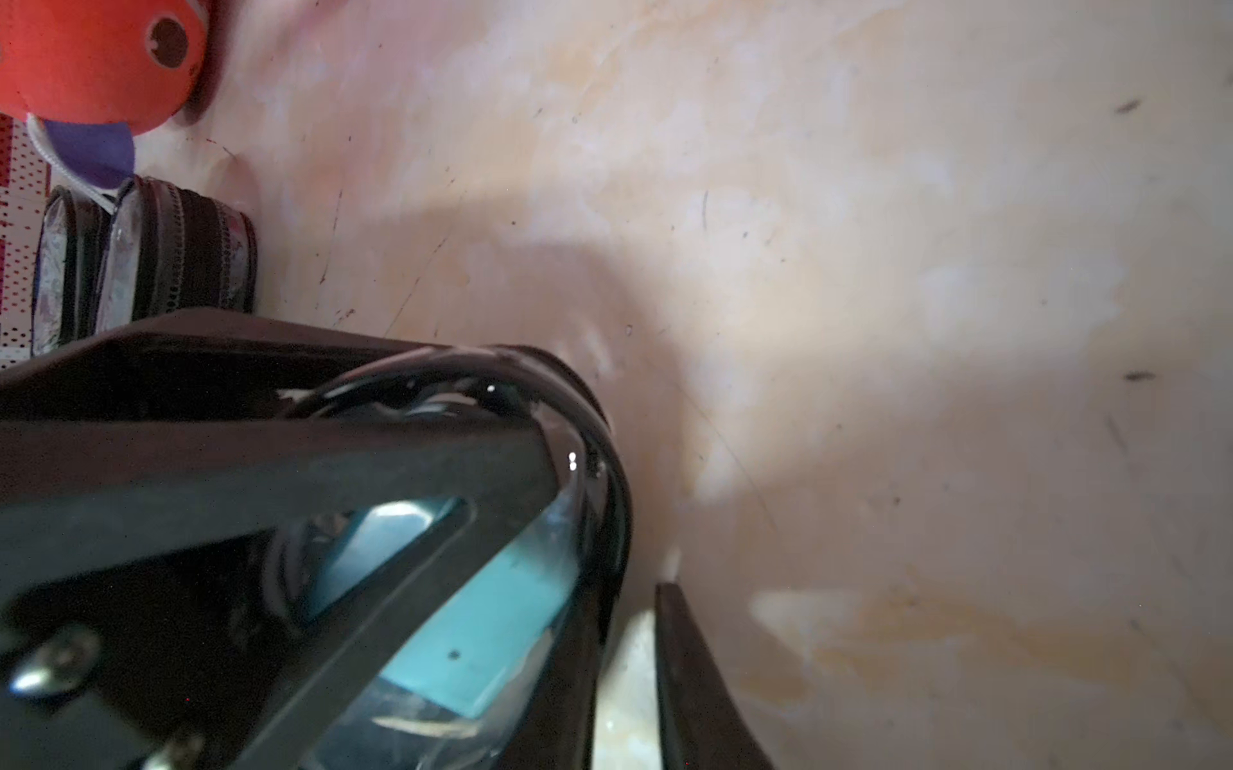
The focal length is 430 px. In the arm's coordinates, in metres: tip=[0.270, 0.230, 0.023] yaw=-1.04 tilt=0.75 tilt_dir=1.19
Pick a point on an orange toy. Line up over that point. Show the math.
Orange toy: at (143, 68)
Spot straight below the gripper: (651, 602)
Offset right in the image ≈ -0.242 m
Offset up in the image ≈ 0.198 m
Image right, in the arm's axes = (cos(yaw), sin(yaw)) = (cos(-1.04), sin(-1.04)) = (0.506, -0.862)
Image up, in the arm's axes = (-sin(yaw), cos(yaw)) = (0.862, 0.506)
Move = offset right × image right + offset up × image up = -0.242 × (0.506, -0.862) + 0.198 × (0.862, 0.506) = (0.048, 0.309) m
Goal = tip + move = (0.270, 0.230) + (0.048, 0.309) = (0.318, 0.539) m
Distance to move = √(0.048² + 0.309²) = 0.313 m
Lined up before the move (within 0.02 m)? 0.313 ≥ 0.02, so no
